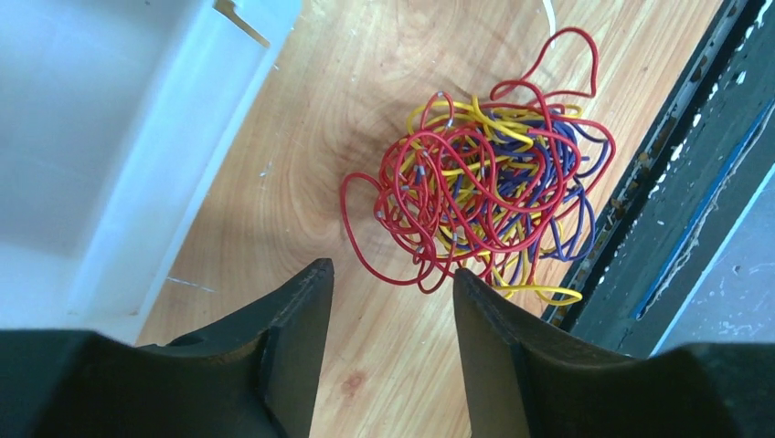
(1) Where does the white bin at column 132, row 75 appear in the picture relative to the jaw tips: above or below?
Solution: above
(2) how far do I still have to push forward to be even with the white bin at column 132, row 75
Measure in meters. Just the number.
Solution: 0.032
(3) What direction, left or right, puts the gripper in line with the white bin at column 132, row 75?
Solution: left
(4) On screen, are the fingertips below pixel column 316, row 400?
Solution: no
